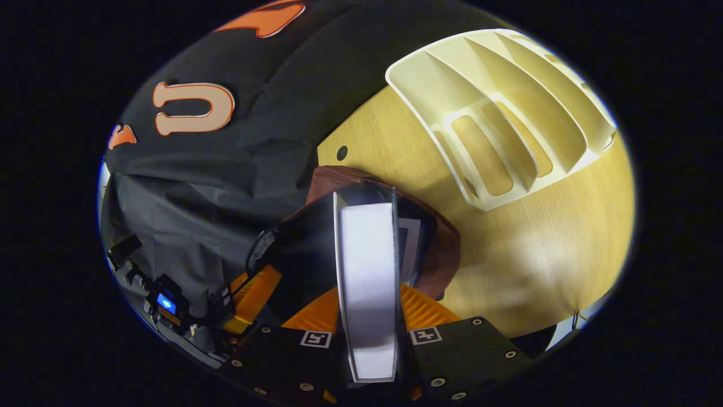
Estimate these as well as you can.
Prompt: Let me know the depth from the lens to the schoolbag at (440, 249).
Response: Roughly 10.3 inches.

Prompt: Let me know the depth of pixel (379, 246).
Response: Roughly 4.0 inches.

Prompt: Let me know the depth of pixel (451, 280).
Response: Roughly 10.8 inches.

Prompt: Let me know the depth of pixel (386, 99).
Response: Roughly 17.3 inches.

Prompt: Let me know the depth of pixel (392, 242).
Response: Roughly 4.0 inches.

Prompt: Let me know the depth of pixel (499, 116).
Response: Roughly 8.7 inches.

